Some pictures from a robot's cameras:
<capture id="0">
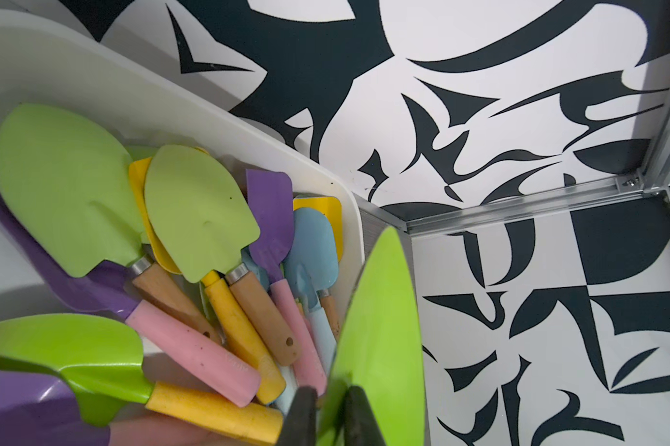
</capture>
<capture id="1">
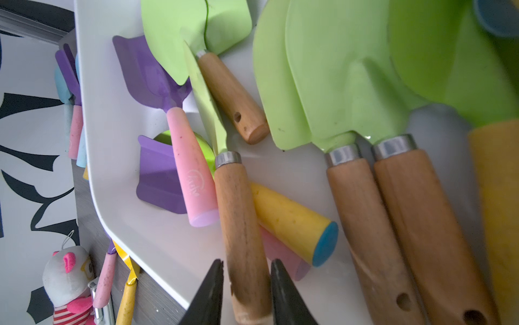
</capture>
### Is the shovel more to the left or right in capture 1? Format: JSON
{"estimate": "right"}

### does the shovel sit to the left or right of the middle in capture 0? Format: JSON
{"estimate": "left"}

